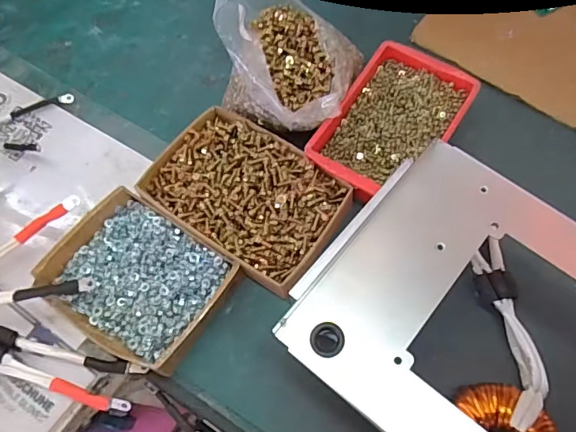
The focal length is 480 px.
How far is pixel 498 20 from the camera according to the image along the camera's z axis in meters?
0.674

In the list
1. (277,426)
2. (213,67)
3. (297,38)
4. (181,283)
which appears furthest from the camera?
(213,67)

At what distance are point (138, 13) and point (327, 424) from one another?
24.40 inches

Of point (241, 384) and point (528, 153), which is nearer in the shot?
point (241, 384)

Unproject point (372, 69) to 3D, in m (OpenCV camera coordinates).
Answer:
(0.103, -0.179, 0.577)

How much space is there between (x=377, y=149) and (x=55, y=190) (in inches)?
15.52

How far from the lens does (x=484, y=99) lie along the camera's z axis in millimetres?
612

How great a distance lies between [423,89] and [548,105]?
17.6cm

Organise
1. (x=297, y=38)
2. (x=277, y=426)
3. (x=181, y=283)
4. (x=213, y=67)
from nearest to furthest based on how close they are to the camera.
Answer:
(x=277, y=426) → (x=181, y=283) → (x=297, y=38) → (x=213, y=67)

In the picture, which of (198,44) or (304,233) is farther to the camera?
(198,44)

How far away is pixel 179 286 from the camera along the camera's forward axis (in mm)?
530

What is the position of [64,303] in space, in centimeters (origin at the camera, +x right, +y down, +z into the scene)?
(-23.6, 9.3, 52.6)

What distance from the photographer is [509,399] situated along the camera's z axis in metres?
0.432

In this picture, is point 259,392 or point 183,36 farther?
point 183,36

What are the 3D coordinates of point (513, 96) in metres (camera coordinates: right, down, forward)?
(0.297, -0.157, 0.613)

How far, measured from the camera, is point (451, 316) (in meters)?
0.491

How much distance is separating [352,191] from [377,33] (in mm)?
274

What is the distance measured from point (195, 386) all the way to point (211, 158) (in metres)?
0.251

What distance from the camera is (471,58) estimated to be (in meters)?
0.649

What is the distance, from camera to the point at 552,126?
23.35 inches

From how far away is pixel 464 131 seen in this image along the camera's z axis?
60.6cm

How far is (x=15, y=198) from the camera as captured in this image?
0.613 metres

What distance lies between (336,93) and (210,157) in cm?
16.3
